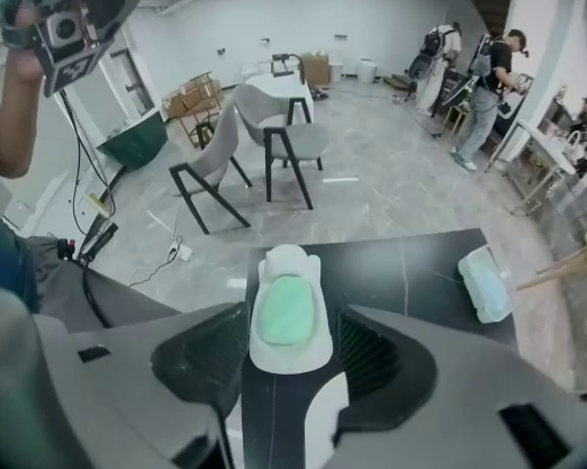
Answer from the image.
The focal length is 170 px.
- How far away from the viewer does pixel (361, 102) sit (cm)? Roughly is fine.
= 225
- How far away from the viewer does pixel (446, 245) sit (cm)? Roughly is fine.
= 24
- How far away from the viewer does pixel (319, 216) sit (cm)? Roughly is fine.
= 120
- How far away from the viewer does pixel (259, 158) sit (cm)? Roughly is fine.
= 162
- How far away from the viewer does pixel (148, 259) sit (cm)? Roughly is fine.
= 115
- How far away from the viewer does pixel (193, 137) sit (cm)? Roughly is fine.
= 194
